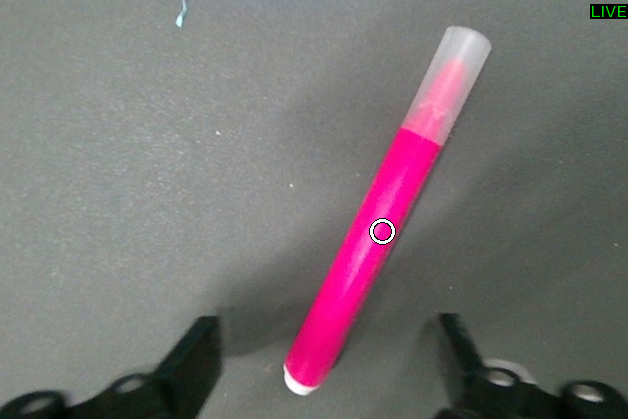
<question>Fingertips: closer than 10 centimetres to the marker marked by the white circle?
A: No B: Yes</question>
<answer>B</answer>
